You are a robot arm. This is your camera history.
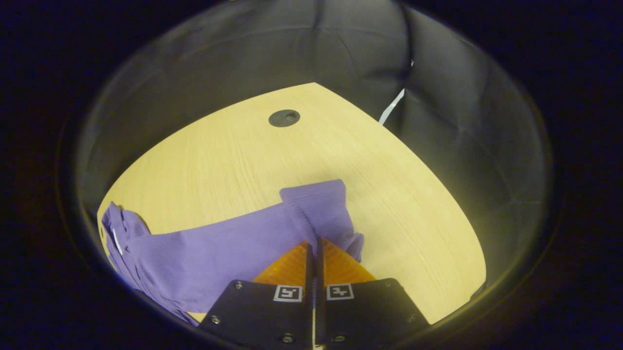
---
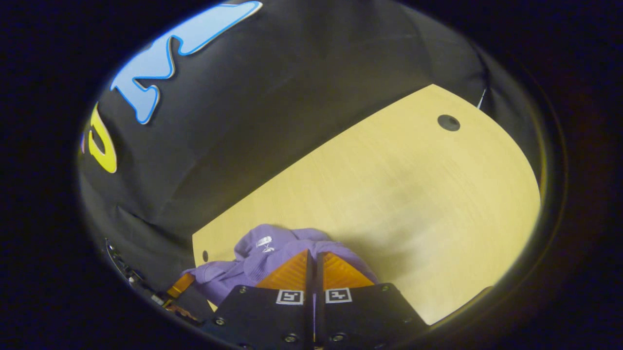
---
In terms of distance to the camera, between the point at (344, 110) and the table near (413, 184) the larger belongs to the point at (344, 110).
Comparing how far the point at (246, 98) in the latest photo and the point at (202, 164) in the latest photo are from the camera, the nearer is the point at (246, 98) in the latest photo.
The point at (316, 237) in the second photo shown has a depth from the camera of 27.0 centimetres.
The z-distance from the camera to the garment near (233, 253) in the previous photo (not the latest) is 13.5 centimetres.
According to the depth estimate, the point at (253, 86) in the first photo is 32.5 centimetres from the camera.
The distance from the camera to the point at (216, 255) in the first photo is 13.2 centimetres.
